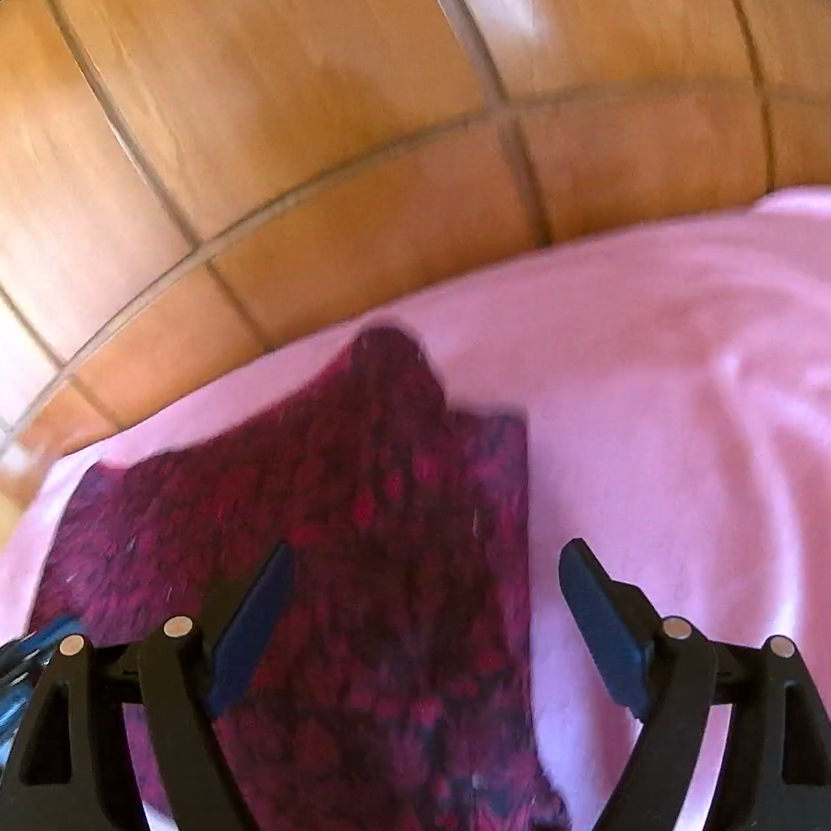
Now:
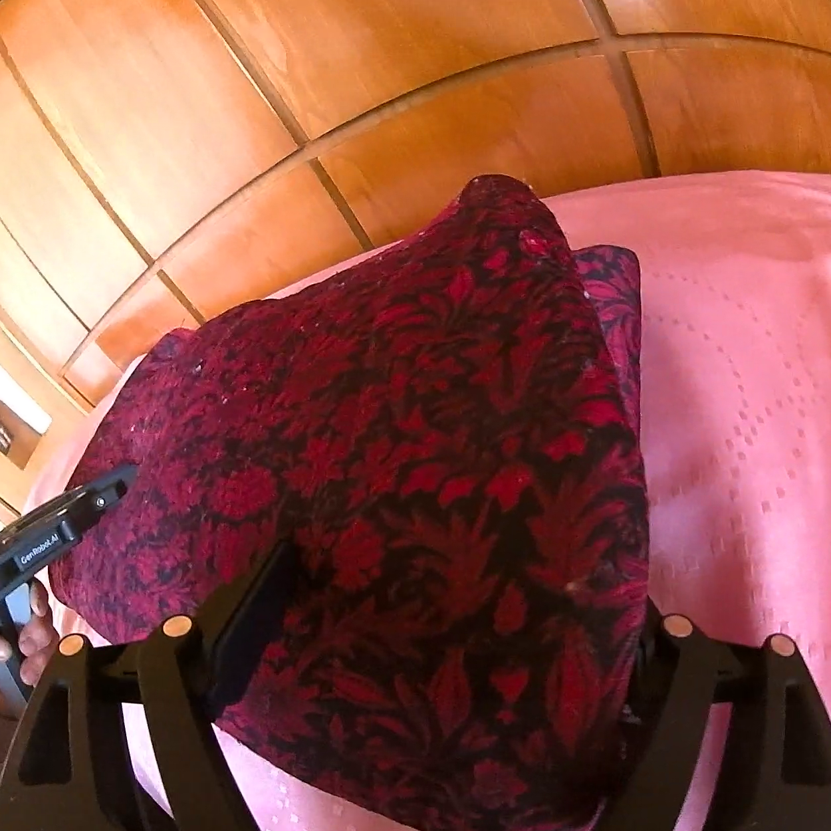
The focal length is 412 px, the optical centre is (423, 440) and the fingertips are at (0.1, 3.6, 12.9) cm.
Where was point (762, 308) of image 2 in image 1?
[649, 430]
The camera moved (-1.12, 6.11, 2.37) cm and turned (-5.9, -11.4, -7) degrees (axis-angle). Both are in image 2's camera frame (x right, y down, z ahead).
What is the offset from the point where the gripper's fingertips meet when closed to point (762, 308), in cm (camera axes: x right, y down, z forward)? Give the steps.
In image 1: (649, 430)
Lens distortion: too large to triangulate
Depth ≈ 14.8 cm
Right of the camera ≈ 17.3 cm
Down from the camera ≈ -6.7 cm
From the fingertips = (right, down, depth) - fingertips = (17.3, -6.7, 14.8) - (0.1, 3.6, 12.9) = (17.2, -10.3, 1.9) cm
Between the fingers? no
